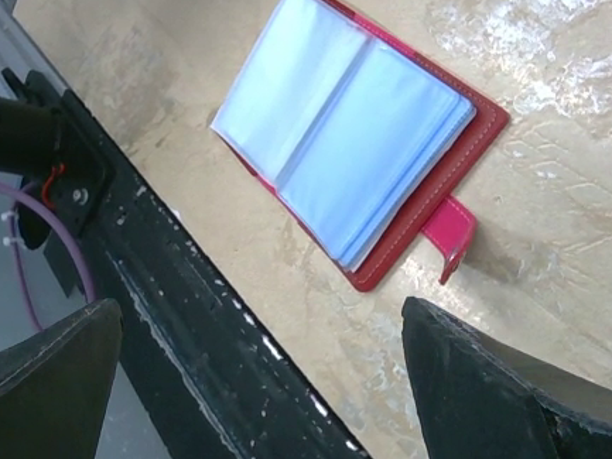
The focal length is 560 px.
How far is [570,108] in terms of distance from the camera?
8.86 inches

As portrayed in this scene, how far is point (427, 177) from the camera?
0.829 ft

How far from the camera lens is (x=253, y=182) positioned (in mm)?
333

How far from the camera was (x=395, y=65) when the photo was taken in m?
0.267

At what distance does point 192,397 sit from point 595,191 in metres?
0.247

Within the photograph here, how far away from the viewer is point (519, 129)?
0.776 feet

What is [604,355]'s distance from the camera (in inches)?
8.21

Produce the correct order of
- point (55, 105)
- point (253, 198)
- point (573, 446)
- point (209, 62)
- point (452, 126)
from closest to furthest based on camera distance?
point (573, 446)
point (452, 126)
point (253, 198)
point (209, 62)
point (55, 105)

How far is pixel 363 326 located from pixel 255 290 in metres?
0.077

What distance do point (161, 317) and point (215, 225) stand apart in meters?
0.077

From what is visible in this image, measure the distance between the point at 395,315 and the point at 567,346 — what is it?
0.245 ft

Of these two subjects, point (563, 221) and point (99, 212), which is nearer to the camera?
point (563, 221)

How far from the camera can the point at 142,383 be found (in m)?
0.372

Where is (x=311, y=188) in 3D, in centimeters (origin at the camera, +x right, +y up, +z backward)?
(0.2, 2.1, -29.0)

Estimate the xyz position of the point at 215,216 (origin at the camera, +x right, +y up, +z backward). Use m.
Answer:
(-0.058, 0.008, -0.351)

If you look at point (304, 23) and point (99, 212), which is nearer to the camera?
point (304, 23)

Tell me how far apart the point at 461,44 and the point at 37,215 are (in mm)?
401

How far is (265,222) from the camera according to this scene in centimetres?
32.3

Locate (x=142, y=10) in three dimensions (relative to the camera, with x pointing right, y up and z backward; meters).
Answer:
(-0.129, 0.172, -0.430)

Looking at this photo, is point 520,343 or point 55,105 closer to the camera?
point 520,343

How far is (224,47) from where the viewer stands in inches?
14.27

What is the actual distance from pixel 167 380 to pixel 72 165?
0.209 metres

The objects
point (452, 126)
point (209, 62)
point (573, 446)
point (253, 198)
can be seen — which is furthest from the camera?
point (209, 62)
